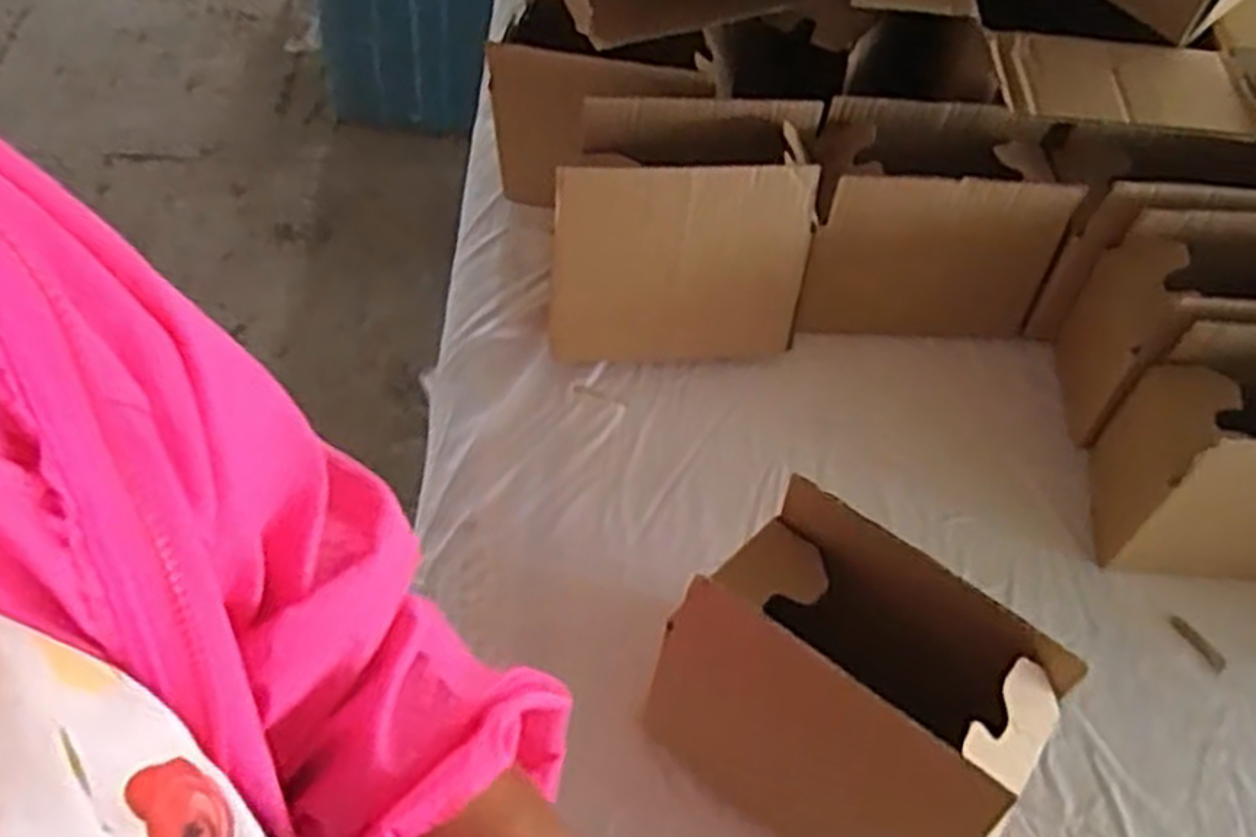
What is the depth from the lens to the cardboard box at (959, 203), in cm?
76.2
